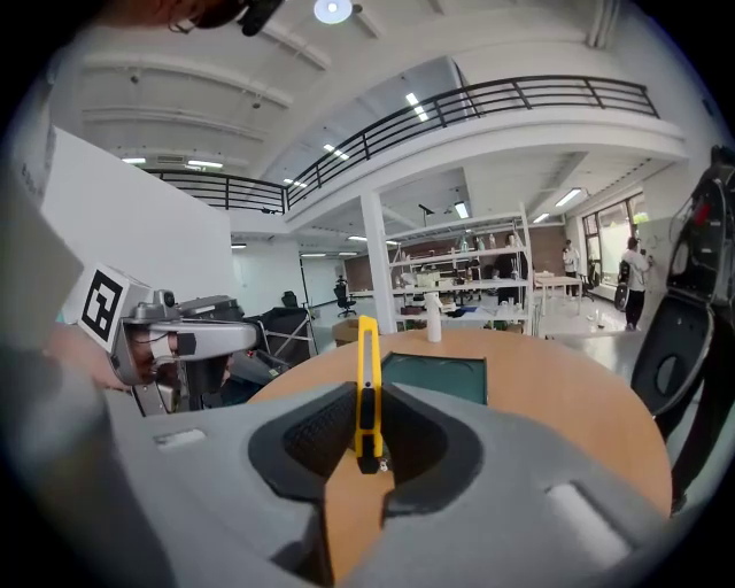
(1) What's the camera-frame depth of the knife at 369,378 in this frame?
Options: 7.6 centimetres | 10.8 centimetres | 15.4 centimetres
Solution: 10.8 centimetres
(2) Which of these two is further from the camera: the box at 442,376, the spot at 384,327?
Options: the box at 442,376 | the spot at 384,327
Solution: the spot at 384,327
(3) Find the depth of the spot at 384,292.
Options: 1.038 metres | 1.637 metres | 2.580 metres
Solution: 2.580 metres
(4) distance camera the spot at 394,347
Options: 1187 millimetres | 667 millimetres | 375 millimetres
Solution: 667 millimetres
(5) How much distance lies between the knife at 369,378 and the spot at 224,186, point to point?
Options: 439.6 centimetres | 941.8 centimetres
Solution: 439.6 centimetres
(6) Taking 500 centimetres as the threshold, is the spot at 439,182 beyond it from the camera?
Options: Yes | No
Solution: No
